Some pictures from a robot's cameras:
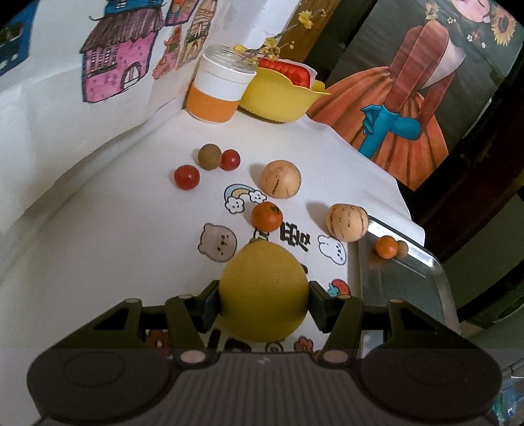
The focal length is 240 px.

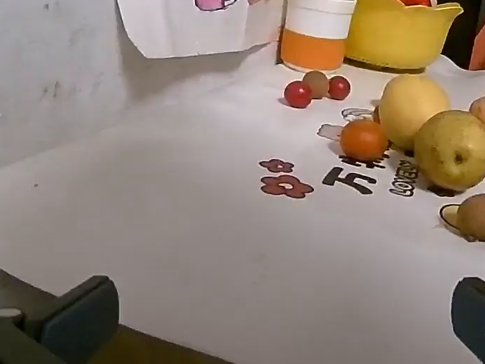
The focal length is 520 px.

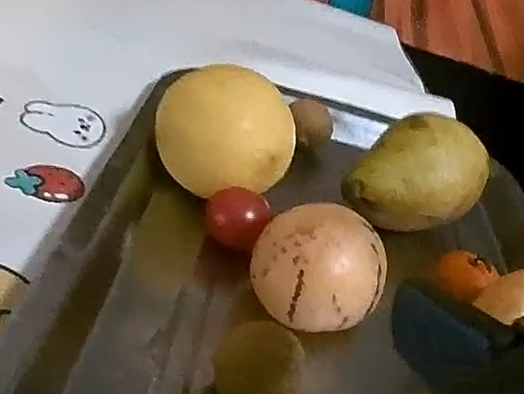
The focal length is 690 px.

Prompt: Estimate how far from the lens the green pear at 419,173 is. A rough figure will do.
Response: 278mm

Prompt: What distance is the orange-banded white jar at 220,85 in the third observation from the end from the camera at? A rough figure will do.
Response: 286mm

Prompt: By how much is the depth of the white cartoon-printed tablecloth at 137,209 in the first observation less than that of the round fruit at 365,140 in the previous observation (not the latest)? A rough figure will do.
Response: 175mm

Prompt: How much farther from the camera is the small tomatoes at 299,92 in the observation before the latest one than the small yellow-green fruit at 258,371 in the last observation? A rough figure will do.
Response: 284mm

